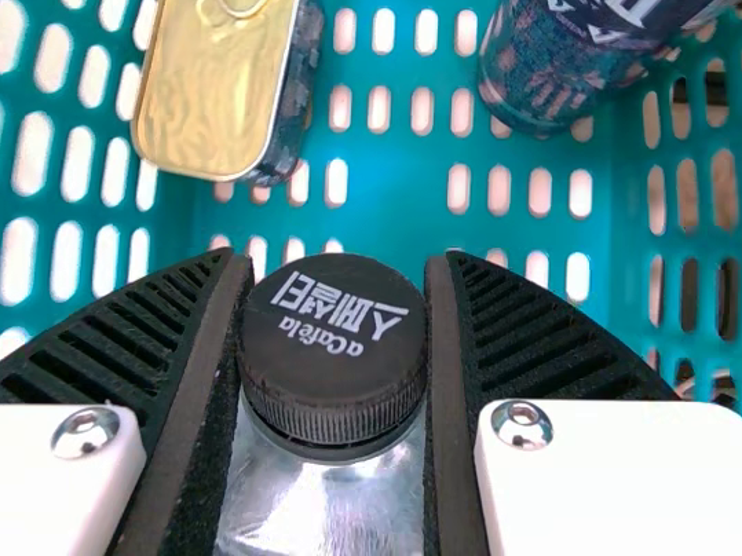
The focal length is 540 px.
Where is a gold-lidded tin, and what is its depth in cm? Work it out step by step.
Position in the image: (212, 54)
Endpoints: (151, 35), (316, 67)
Size in pixels = √((316 − 151)² + (67 − 35)²) = 168 px
Real size ≈ 6.7 cm
Depth = focal length × real size / size in pixels = 540 × 6.7 / 168 = 21.5 cm
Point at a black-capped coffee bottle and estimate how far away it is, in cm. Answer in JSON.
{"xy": [332, 343], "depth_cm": 10.3}
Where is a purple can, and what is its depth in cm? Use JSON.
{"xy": [571, 26], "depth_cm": 13.9}
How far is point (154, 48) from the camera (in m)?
0.207
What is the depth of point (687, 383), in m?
0.184
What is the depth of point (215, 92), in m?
0.203
